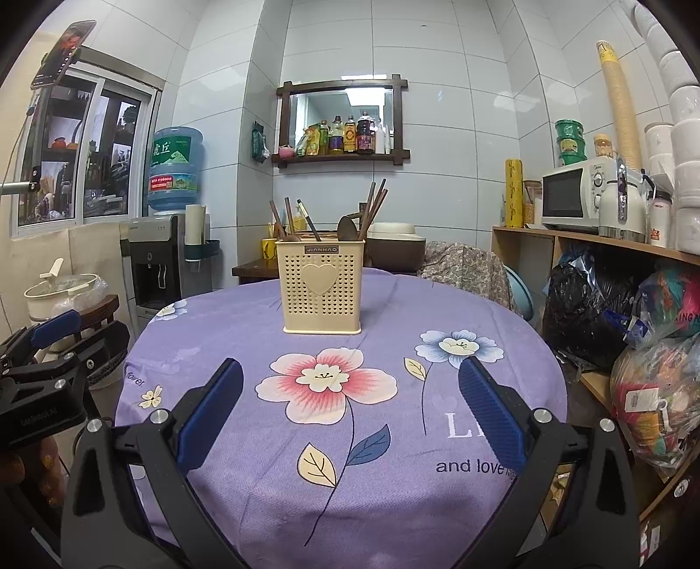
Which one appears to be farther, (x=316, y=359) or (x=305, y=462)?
(x=316, y=359)

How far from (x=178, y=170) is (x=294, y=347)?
1031 millimetres

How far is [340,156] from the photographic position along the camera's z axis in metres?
1.32

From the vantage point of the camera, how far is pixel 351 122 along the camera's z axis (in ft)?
4.25

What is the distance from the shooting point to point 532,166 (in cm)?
113.0

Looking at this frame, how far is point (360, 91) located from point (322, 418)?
5.452 feet

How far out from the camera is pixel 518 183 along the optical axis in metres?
1.11

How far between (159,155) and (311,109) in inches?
36.82

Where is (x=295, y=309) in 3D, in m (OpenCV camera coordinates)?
(-0.092, 0.044, 0.442)

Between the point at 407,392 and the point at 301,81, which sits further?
the point at 301,81

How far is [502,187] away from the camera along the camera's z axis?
1320mm

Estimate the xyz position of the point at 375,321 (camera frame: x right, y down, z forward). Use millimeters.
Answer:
(46, 73, 511)

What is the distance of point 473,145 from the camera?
1292mm

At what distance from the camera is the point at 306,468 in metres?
0.18

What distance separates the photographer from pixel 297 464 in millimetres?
182

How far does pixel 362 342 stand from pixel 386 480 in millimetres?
259

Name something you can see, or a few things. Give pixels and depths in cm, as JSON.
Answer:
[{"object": "dark spoon", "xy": [346, 228], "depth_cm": 44.1}]

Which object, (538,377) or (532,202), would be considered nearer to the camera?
(538,377)
